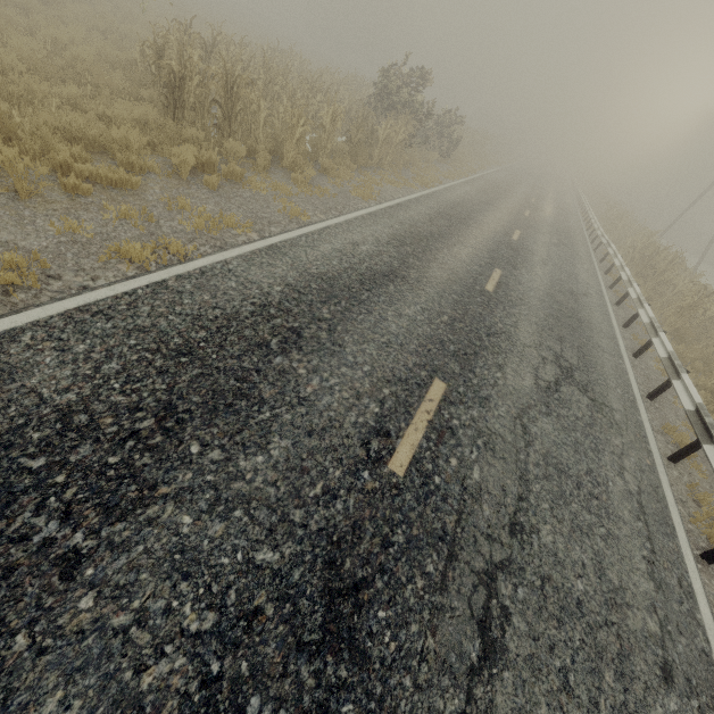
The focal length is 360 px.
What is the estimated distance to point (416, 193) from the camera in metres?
12.7

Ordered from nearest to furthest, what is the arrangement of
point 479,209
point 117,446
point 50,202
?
point 117,446 < point 50,202 < point 479,209

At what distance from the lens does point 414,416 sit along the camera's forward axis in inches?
166

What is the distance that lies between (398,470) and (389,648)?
4.63ft

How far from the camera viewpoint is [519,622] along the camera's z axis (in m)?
2.96

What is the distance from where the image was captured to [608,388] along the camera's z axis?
698 cm

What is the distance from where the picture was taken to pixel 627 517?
446 cm

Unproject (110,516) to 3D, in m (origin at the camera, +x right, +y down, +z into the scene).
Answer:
(-1.64, 1.06, 2.43)

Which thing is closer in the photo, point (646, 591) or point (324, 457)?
point (324, 457)

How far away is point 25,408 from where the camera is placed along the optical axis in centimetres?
276

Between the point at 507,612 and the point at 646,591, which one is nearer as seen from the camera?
the point at 507,612

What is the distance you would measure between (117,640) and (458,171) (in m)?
22.9

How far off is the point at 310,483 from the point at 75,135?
24.7ft

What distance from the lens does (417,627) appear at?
264 cm

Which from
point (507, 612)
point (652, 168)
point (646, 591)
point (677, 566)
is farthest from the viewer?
point (652, 168)

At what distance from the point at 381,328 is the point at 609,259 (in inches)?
716

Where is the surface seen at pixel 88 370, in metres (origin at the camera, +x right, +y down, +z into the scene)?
(-2.35, 0.11, 3.19)

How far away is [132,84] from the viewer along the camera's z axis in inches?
371

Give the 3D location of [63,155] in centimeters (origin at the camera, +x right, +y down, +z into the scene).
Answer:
(-438, -301, 541)

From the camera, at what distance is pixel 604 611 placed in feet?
11.1

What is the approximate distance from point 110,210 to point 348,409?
472 cm

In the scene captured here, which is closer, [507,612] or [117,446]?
[117,446]
